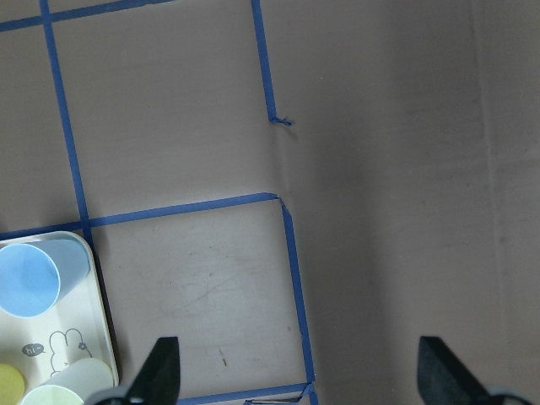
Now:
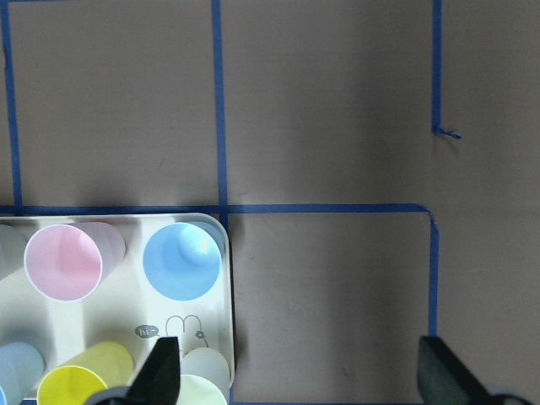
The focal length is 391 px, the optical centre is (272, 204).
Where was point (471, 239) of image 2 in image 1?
[323, 219]
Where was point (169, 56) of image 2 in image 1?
[11, 86]
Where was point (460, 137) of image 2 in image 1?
[296, 123]
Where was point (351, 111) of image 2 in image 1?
[189, 114]
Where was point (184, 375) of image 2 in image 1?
[46, 385]
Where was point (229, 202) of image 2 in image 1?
[89, 217]
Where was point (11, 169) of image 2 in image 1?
out of view
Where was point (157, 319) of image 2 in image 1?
[41, 337]
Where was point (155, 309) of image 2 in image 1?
[37, 328]
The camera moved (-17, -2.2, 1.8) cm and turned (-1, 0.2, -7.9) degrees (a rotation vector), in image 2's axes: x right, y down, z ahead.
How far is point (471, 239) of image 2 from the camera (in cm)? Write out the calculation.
Match in image 1: (323, 219)
Lens distortion: small
With the camera's turn undone = (323, 219) rotated by (1, -0.2, 7.9) degrees = (320, 219)
Shift in x = 320 - 471 = -151 px
Pixels from centre = 320 - 272 = 48 px
Depth = (focal length * move right - pixels from centre * move ahead) / shift = (391 * (-17) - 48 * 1.8) / (-151) = (-6647 - 86.4) / (-151) = -6733.4 / (-151) = 44.6 cm
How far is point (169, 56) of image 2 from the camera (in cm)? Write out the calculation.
Match in image 1: (11, 86)
Lens distortion: small
With the camera's turn undone = (11, 86) rotated by (1, -0.2, 7.9) degrees = (27, 43)
Shift in x = 27 - 169 = -142 px
Pixels from centre = 27 - 272 = -245 px
Depth = (focal length * move right - pixels from centre * move ahead) / shift = (391 * (-17) - (-245) * 1.8) / (-142) = (-6647 - (-441)) / (-142) = -6206 / (-142) = 43.7 cm
